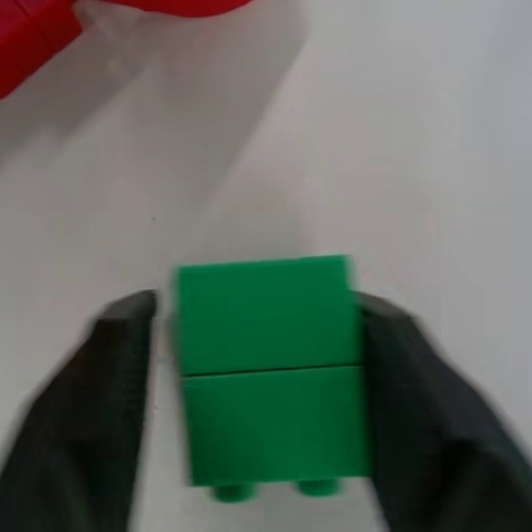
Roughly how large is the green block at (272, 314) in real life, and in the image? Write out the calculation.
Real span ≈ 3.4 cm
Edges: (177, 321), (356, 309)
Span in the image = √((356 − 177)² + (321 − 309)²) = 179 px
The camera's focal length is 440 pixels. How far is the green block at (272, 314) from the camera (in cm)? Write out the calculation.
Depth = focal length × real span / span in the image = 440 × 3.4 / 179 = 8.4 cm
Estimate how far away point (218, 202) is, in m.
0.112
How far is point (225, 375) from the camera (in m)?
0.081
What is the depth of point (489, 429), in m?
0.064
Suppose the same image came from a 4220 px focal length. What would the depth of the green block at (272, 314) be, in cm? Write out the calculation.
Depth = focal length × real span / span in the image = 4220 × 3.4 / 179 = 80.2 cm
